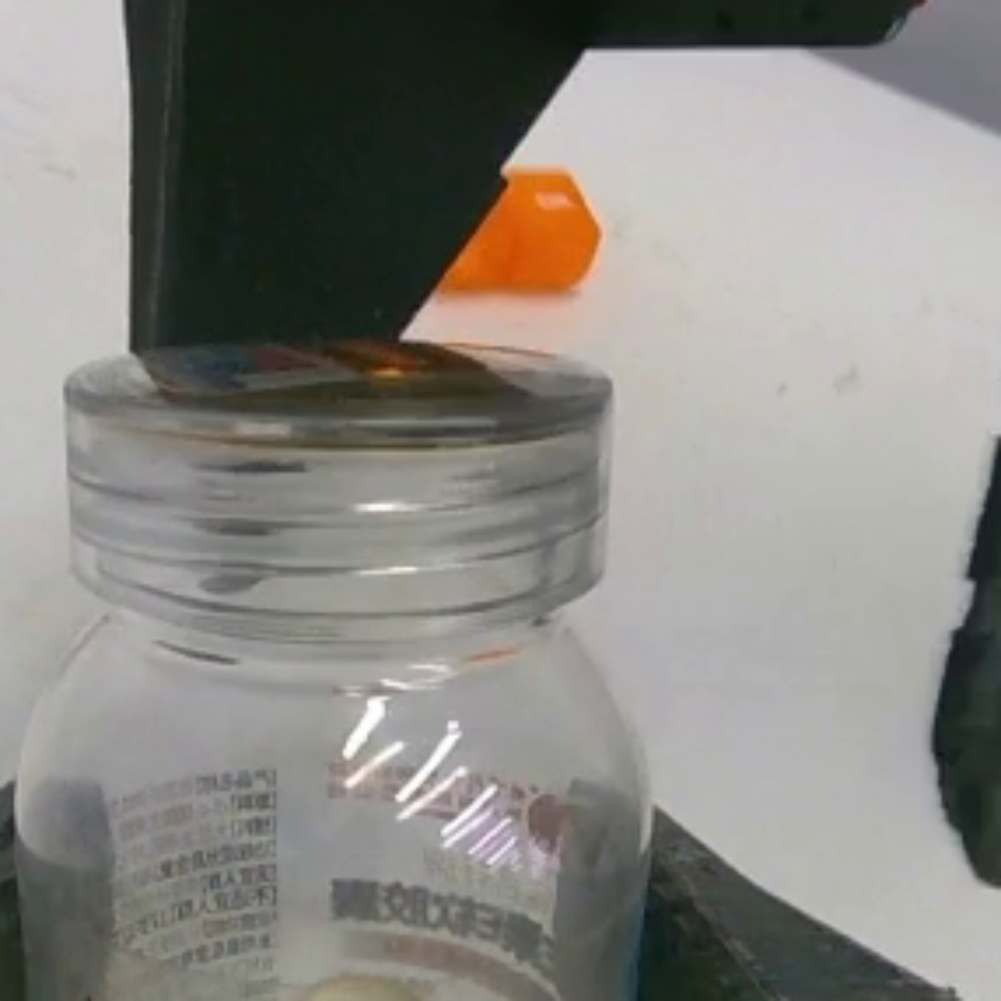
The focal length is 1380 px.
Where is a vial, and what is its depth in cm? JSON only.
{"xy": [337, 810], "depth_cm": 9.2}
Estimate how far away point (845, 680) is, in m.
0.35
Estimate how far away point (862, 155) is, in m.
0.53
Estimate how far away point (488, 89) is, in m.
0.15
